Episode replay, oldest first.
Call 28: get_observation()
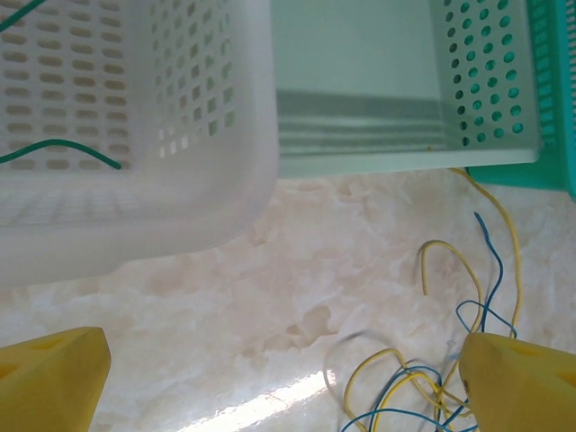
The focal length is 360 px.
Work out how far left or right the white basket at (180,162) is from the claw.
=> 2.1 inches to the left.
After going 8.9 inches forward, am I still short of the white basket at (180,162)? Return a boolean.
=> False
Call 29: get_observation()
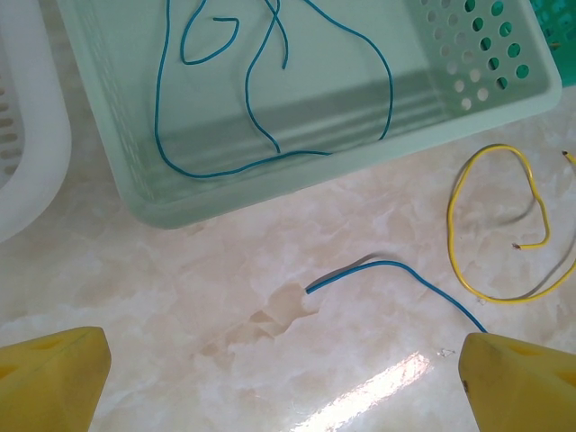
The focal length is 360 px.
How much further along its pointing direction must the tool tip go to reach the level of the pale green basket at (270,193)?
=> Approx. 3.0 inches.
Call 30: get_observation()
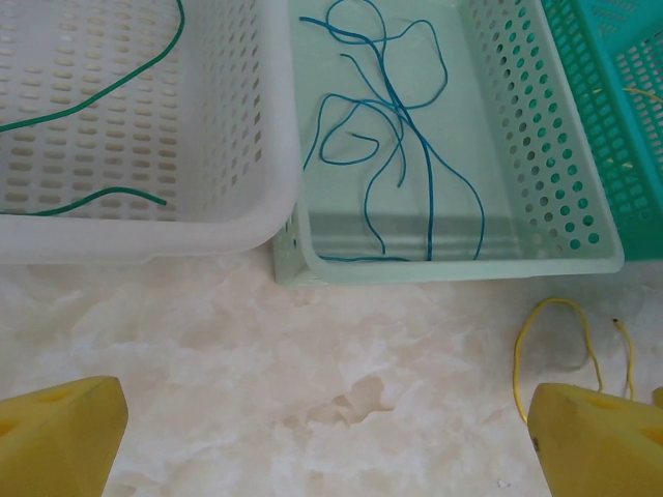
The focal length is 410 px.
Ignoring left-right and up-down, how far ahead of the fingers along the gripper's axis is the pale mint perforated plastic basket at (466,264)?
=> Approx. 5.5 inches.
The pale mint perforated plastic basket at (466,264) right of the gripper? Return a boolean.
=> True
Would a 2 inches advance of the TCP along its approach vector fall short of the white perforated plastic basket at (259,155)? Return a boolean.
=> True
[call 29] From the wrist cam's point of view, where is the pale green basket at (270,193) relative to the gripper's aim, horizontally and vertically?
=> 0.3 inches to the left / 0.5 inches up.
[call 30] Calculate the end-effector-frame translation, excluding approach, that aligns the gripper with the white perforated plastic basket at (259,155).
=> 1.3 inches to the left / 1.1 inches up.
